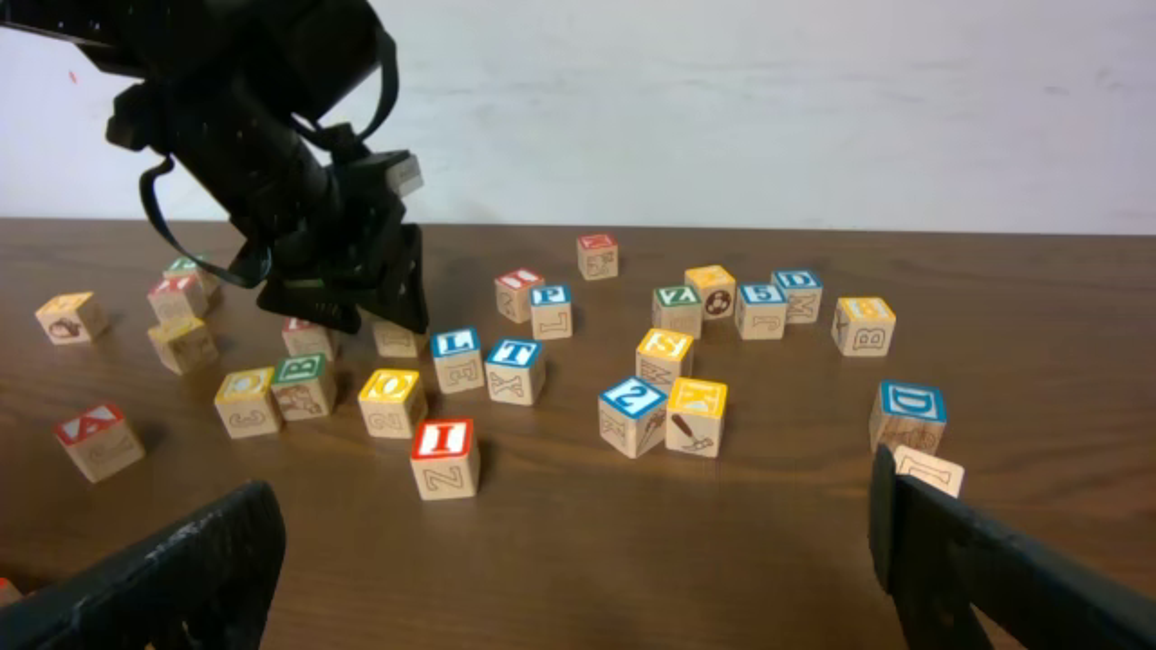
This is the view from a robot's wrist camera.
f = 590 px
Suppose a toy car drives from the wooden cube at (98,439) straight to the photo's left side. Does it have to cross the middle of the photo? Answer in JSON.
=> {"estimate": "no"}
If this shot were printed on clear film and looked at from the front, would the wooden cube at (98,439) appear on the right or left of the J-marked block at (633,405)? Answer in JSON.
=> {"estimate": "left"}
